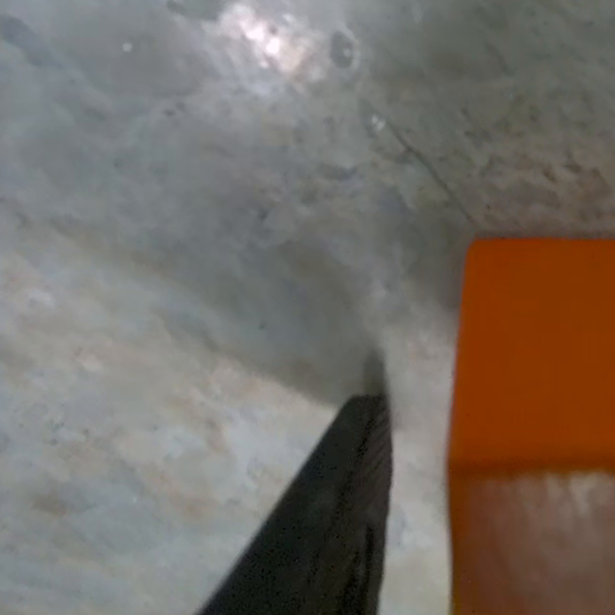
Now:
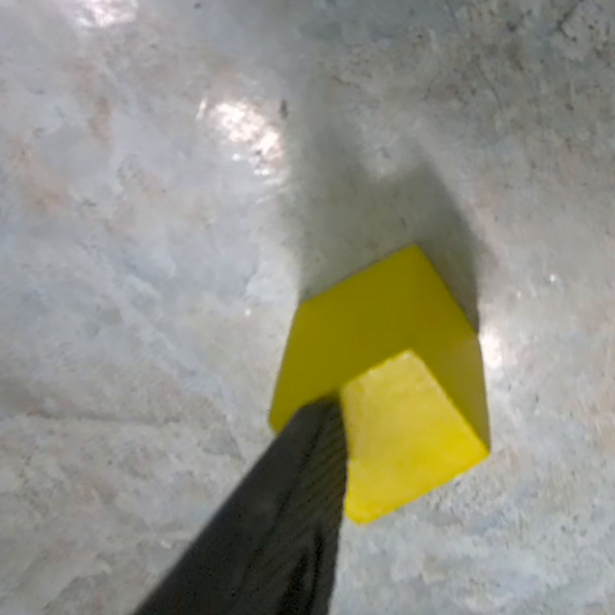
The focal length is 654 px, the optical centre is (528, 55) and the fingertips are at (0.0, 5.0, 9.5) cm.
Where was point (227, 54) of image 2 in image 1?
[306, 359]
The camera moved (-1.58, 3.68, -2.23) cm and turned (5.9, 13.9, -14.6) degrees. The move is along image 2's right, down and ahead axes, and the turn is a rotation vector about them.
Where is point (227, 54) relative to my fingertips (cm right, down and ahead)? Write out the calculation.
Same point in image 1: (306, 359)
Lens distortion: small
Corrected for the turn = (306, 359) rotated by (-5.9, -13.9, 14.6) degrees = (-8, 393)
Parallax in y = 393 − 54 = 339 px
Pixels from centre = 393 − 55 = 338 px
Depth = (focal length × move down − pixels from centre × move ahead) ÷ parallax = (654 × 3.68 − 338 × (-2.23)) ÷ 339 = (2406.72 − (-753.74)) ÷ 339 = 3160.46 ÷ 339 = 9.3 cm
Right of the camera = (x − centre x) × depth ÷ focal length = (227 − 528) × 9.3 ÷ 654 = -4.3 cm
Down from the camera = (y − centre y) × depth ÷ focal length = (54 − 55) × 9.3 ÷ 654 = 0.0 cm
Offset = (right, down, depth) − fingertips = (-4.3, 0.0, 9.3) − (0.0, 5.0, 9.5) = (-4.3, -5.0, -0.2) cm
Is that point where the fingertips would close? no
